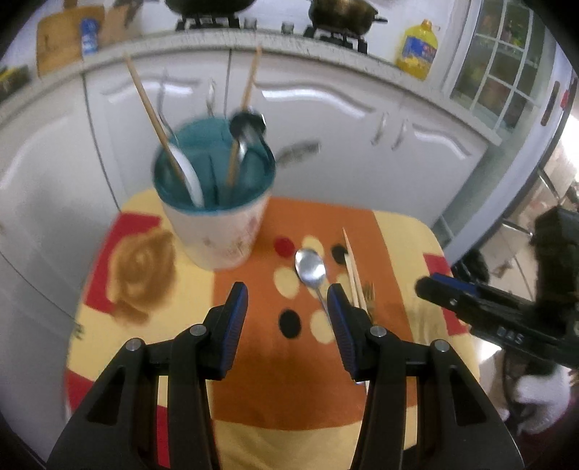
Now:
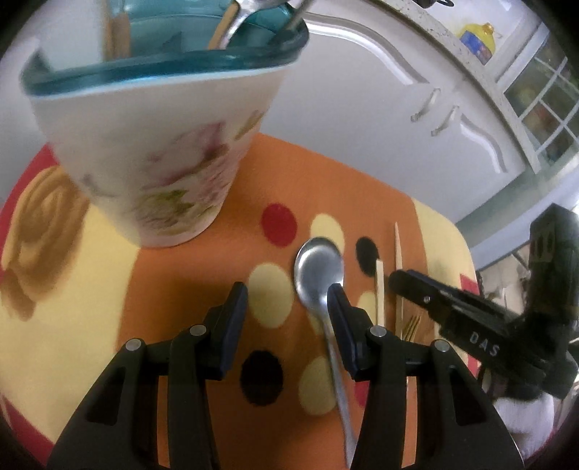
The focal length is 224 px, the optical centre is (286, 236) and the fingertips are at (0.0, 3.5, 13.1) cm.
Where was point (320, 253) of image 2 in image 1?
[307, 256]
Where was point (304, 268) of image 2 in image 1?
[300, 265]
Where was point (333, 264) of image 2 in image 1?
[315, 261]
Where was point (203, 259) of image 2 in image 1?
[249, 272]
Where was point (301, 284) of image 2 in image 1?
[300, 275]
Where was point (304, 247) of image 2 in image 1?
[298, 255]
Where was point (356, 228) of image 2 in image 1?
[330, 239]
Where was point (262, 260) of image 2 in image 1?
[279, 266]
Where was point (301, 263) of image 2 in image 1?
[298, 263]
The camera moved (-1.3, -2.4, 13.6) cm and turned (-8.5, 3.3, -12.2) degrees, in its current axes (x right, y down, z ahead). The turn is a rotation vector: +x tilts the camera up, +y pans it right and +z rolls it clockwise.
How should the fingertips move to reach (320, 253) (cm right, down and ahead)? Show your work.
Match in image 1: (307, 256)
Lens distortion: small
Without the rotation = (307, 256) rotated by (8.5, -3.3, 12.2) degrees = (293, 226)
Parallax in x = 293 - 320 = -27 px
Pixels from centre = 293 - 286 = 7 px
Depth = (focal length × move right - pixels from centre × move ahead) / parallax = (224 × (-1.3) - 7 × 13.6) / (-27) = (-291.2 - 95.2) / (-27) = -386.4 / (-27) = 14.3 cm
Right of the camera = (x - centre x) × depth / focal length = (320 - 286) × 14.3 / 224 = 2.2 cm
Down from the camera = (y - centre y) × depth / focal length = (253 - 236) × 14.3 / 224 = 1.1 cm
From the fingertips = (right, down, depth) - fingertips = (2.2, 1.1, 14.3) - (0.0, 3.5, 13.1) = (2.2, -2.4, 1.2) cm
Would closing now pinch that exact spot? no
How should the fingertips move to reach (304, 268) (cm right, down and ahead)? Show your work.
Match in image 1: (300, 265)
Lens distortion: small
Without the rotation = (300, 265) rotated by (8.5, -3.3, 12.2) degrees = (284, 233)
Parallax in y = 233 - 268 = -35 px
Pixels from centre = 233 - 236 = -3 px
Depth = (focal length × move down - pixels from centre × move ahead) / parallax = (224 × (-2.4) - (-3) × 13.6) / (-35) = (-537.6 - (-40.8)) / (-35) = -496.8 / (-35) = 14.2 cm
Right of the camera = (x - centre x) × depth / focal length = (304 - 286) × 14.2 / 224 = 1.1 cm
Down from the camera = (y - centre y) × depth / focal length = (268 - 236) × 14.2 / 224 = 2.0 cm
From the fingertips = (right, down, depth) - fingertips = (1.1, 2.0, 14.2) - (0.0, 3.5, 13.1) = (1.1, -1.5, 1.1) cm
Would closing now pinch that exact spot? maybe
